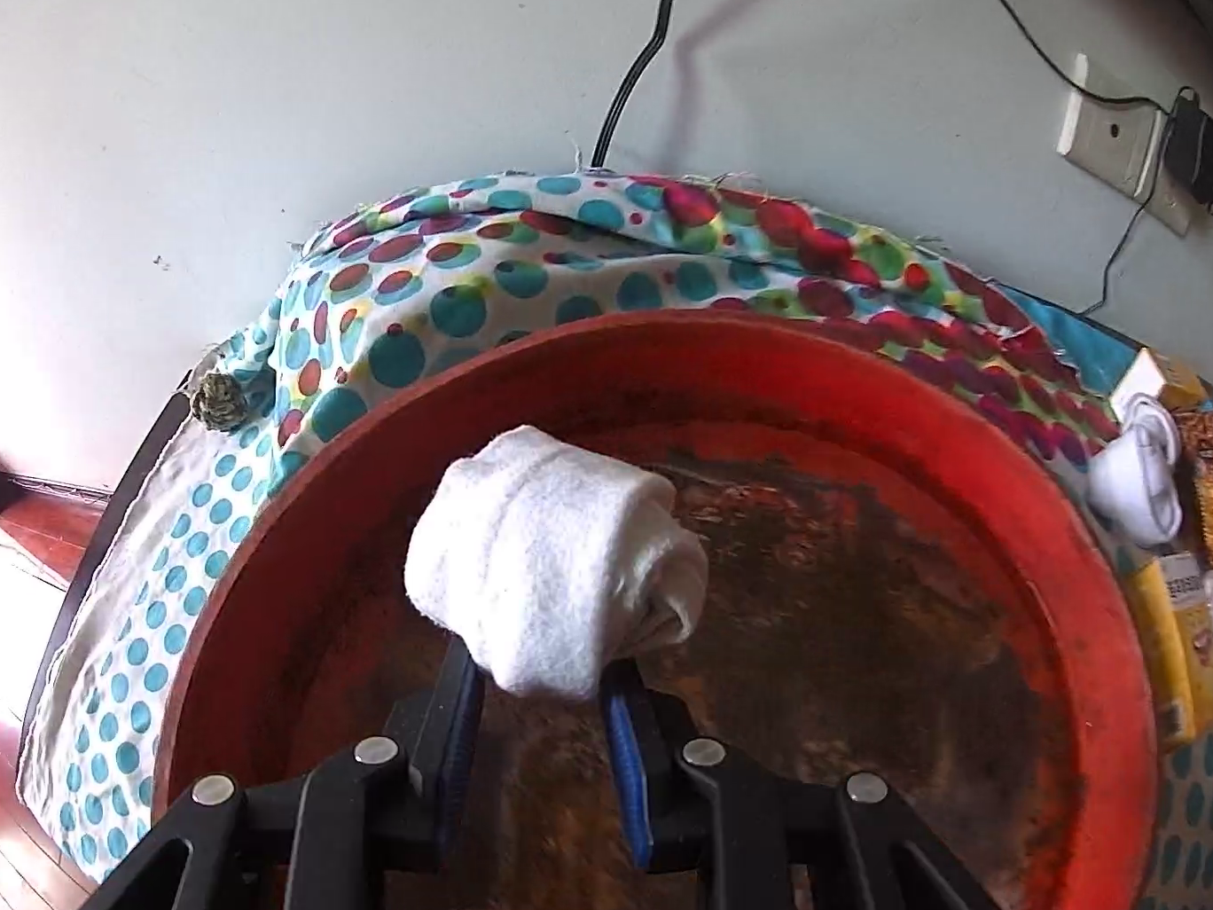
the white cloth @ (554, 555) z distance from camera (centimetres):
9.6
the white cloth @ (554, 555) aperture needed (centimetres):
6.0
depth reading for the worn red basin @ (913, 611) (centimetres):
15.5
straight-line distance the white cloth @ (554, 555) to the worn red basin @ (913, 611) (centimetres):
14.4
